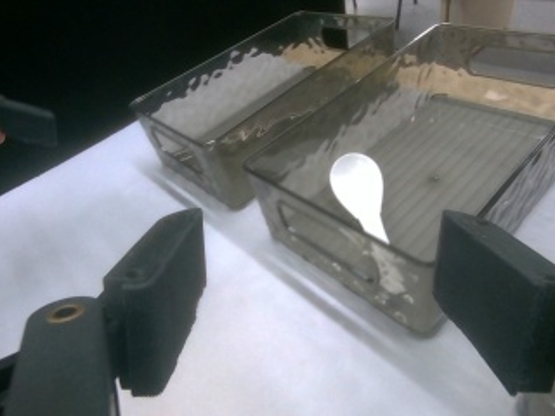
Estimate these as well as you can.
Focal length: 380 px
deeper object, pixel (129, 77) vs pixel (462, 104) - Pixel (129, 77).
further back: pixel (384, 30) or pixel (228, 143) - Pixel (384, 30).
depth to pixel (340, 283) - 11 inches.
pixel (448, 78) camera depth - 15 inches.
